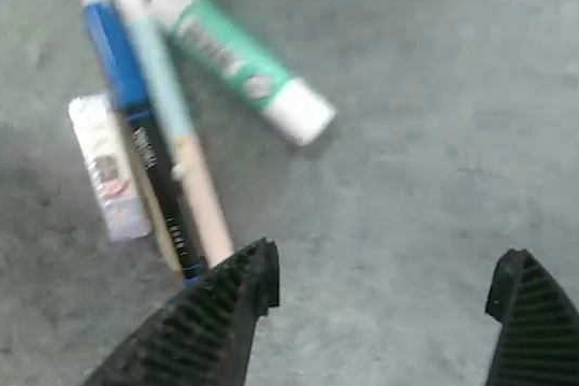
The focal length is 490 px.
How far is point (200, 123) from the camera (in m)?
0.21
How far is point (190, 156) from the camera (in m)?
0.20
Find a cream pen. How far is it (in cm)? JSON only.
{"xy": [165, 94], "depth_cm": 19.4}
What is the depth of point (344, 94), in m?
0.21
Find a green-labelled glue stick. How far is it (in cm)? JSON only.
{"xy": [197, 24], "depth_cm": 18.6}
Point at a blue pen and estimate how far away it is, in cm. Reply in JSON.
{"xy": [103, 26], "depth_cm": 18.4}
